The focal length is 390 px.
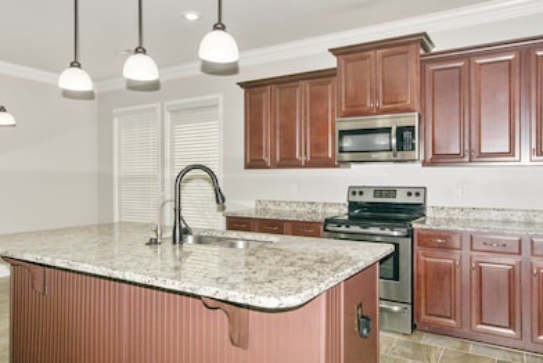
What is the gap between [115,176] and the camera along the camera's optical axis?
6.27 m

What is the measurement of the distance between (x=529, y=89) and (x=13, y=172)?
6061mm

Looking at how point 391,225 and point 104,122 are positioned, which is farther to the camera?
point 104,122

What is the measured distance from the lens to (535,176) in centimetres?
324

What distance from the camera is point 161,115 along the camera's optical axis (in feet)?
19.0

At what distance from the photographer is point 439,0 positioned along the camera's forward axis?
3353mm

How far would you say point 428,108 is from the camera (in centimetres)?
348

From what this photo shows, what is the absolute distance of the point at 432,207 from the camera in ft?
12.2

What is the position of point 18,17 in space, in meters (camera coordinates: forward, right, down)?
(3.85, -2.41, -1.58)

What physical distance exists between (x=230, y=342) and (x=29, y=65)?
5.39 meters

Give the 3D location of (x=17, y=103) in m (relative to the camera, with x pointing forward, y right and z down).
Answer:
(5.47, -3.45, -1.07)

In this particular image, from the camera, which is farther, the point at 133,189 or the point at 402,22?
the point at 133,189

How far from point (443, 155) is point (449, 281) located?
3.61 feet

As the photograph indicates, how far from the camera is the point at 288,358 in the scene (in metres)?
1.52

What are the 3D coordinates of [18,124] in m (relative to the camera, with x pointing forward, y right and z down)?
(5.47, -3.43, -0.79)

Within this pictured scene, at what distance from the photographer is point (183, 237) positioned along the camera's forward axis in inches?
95.5

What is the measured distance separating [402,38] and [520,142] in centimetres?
133

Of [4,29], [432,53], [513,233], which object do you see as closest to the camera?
[513,233]

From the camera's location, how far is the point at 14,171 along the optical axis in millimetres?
5428

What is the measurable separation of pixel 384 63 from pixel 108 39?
3.05 meters

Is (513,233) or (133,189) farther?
(133,189)

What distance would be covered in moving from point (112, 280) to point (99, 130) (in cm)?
505

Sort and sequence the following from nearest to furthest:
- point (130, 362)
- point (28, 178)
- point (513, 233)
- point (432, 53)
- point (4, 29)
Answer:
point (130, 362), point (513, 233), point (432, 53), point (4, 29), point (28, 178)
